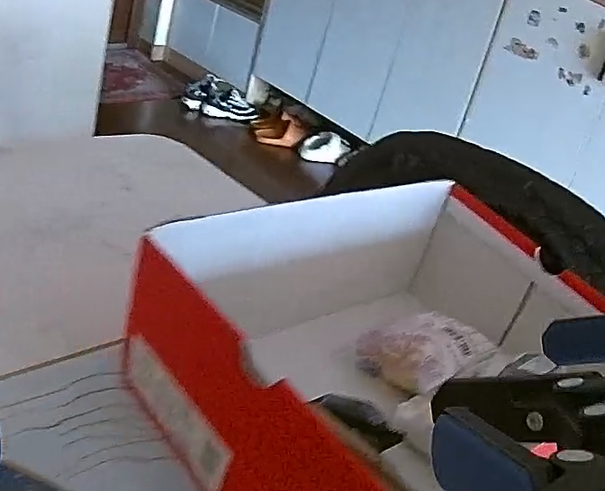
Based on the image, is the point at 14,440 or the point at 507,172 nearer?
the point at 14,440

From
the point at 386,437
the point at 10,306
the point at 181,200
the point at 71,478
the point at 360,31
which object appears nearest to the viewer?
the point at 71,478

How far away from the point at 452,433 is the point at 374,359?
349 mm

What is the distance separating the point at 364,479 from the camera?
25.7 centimetres

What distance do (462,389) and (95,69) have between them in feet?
4.444

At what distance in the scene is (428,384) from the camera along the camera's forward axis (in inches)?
17.22

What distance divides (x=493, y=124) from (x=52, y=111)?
1374mm

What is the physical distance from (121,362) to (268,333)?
121 millimetres

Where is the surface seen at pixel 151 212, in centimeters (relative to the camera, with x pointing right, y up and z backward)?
(-13.3, 2.9, -58.4)

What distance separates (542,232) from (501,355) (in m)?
0.313

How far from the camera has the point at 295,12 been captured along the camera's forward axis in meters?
2.584

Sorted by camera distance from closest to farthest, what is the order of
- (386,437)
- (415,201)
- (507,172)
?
(386,437) < (415,201) < (507,172)

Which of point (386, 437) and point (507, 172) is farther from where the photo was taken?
point (507, 172)

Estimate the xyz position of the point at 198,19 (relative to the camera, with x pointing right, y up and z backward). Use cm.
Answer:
(-46.9, 106.2, -300.7)

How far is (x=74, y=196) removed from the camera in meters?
0.570

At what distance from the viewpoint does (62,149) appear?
634mm

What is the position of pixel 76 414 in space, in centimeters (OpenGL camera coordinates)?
(-13.3, -10.1, -37.5)

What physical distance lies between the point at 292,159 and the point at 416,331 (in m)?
2.254

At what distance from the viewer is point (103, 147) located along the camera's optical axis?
2.177 ft

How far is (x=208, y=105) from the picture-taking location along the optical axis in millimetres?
2770

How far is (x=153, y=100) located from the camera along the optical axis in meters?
2.819

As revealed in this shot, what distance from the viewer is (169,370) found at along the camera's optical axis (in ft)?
1.179

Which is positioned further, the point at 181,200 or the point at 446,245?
the point at 181,200
